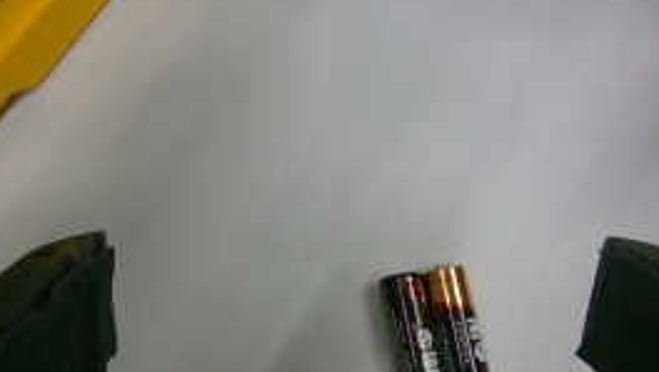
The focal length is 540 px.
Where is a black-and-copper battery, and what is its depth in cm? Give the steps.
Location: (423, 360)
Edge pixels: (396, 359), (442, 350)
Size in the image = sqrt((442 - 396)**2 + (359 - 350)**2) = 47 px
Physical size ~ 1.4 cm
Depth = focal length * physical size / size in the image = 540 * 1.4 / 47 = 16.1 cm
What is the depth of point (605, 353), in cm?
8.9
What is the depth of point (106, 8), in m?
0.200
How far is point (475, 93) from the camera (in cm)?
20.1
